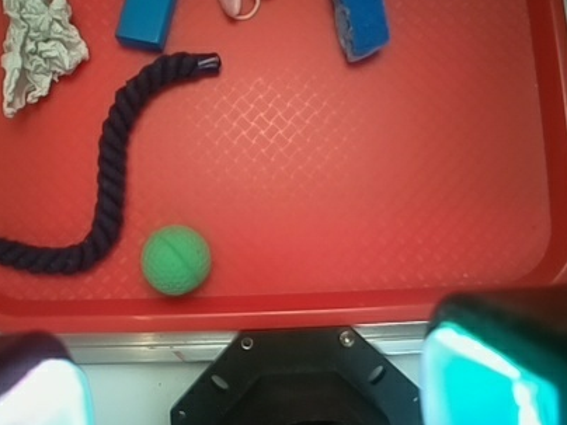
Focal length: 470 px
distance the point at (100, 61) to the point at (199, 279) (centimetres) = 16
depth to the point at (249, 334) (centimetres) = 27
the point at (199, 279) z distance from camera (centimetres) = 27
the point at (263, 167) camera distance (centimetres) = 29
